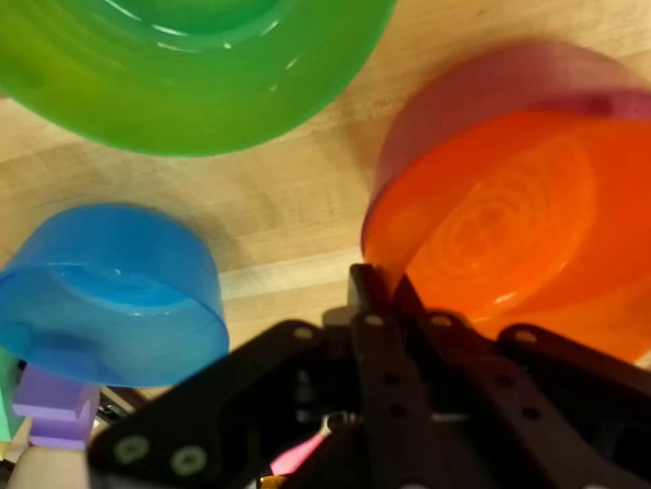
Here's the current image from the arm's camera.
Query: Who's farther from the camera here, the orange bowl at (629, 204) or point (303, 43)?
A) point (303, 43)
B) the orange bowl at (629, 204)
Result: B)
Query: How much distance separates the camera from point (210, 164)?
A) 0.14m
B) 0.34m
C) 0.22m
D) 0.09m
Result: C)
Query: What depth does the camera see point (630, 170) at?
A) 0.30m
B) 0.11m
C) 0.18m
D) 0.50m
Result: C)
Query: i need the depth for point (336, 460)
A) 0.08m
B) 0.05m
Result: A)
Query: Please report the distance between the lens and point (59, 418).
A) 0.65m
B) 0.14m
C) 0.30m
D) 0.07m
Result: C)
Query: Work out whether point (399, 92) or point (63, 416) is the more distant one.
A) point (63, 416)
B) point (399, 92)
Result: A)
